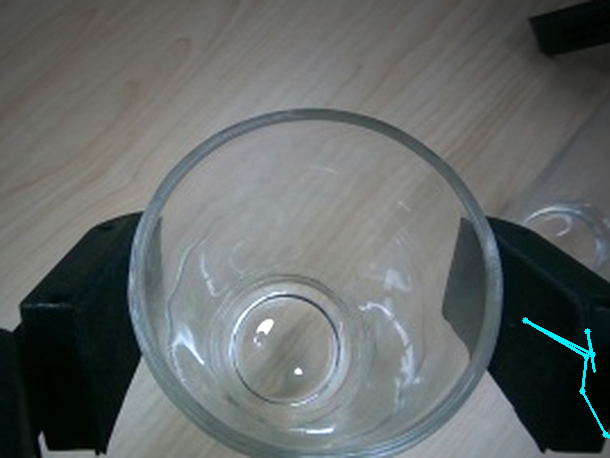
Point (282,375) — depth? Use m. ~0.189 metres
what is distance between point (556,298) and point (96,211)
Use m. ~0.222 metres
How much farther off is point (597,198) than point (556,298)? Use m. ~0.101 metres
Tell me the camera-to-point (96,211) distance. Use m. ~0.245 metres
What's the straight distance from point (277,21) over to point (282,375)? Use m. ~0.214 metres
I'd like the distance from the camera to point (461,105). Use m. ~0.280 metres
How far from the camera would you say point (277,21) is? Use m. ~0.300 metres
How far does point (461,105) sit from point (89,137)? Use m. ~0.206 metres
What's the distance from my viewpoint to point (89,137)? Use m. ~0.262 metres
